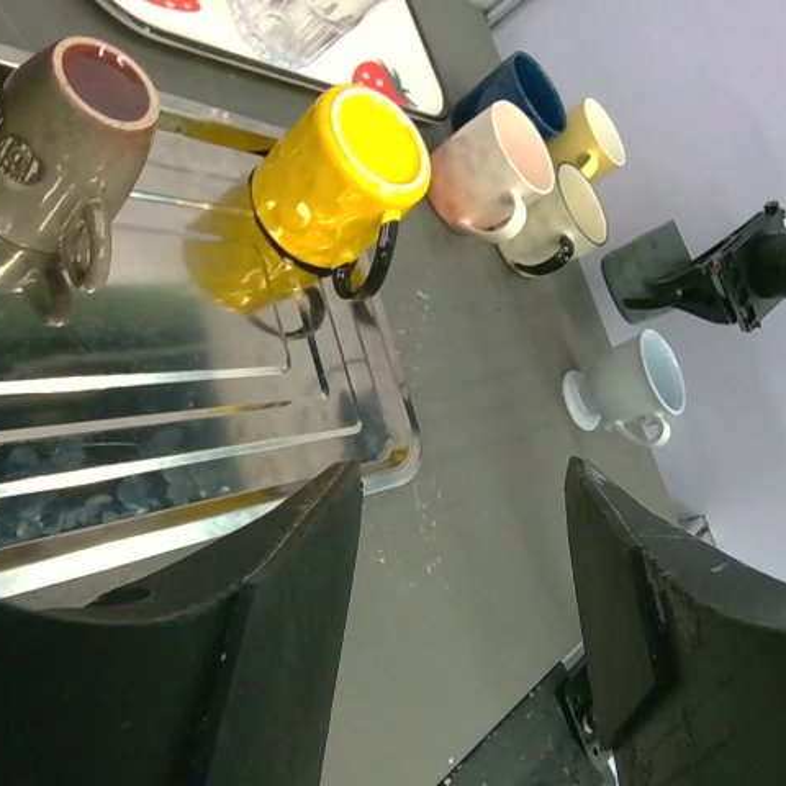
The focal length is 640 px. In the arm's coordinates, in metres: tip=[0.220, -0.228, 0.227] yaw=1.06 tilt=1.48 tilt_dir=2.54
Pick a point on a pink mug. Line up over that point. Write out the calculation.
Pink mug: pixel (490, 171)
Where the gripper would land: (99, 617)
Gap right in the picture: about 0.167 m
Gap up in the picture: about 0.375 m
Picture right, in the arm's axes = (cos(yaw), sin(yaw)) = (cos(1.06), sin(1.06)) = (0.489, 0.872)
Picture up, in the arm's axes = (-sin(yaw), cos(yaw)) = (-0.872, 0.489)
Move = gap right * picture right + gap up * picture up = 0.167 * (0.489, 0.872) + 0.375 * (-0.872, 0.489) = (-0.245, 0.329) m
Goal = tip + move = (0.220, -0.228) + (-0.245, 0.329) = (-0.025, 0.101) m
Distance to move = sqrt((-0.245)^2 + 0.329^2) = 0.410 m
Lined up to begin with (within 0.02 m)? 0.410 >= 0.02, so no
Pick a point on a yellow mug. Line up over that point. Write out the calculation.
Yellow mug: pixel (334, 189)
Where the gripper would land: (99, 617)
Gap right in the picture: about 0.031 m
Gap up in the picture: about 0.234 m
Picture right, in the arm's axes = (cos(yaw), sin(yaw)) = (cos(1.06), sin(1.06)) = (0.489, 0.872)
Picture up, in the arm's axes = (-sin(yaw), cos(yaw)) = (-0.872, 0.489)
Move = gap right * picture right + gap up * picture up = 0.031 * (0.489, 0.872) + 0.234 * (-0.872, 0.489) = (-0.189, 0.141) m
Goal = tip + move = (0.220, -0.228) + (-0.189, 0.141) = (0.031, -0.087) m
Distance to move = sqrt((-0.189)^2 + 0.141^2) = 0.236 m
Lined up to begin with (within 0.02 m)? 0.236 >= 0.02, so no
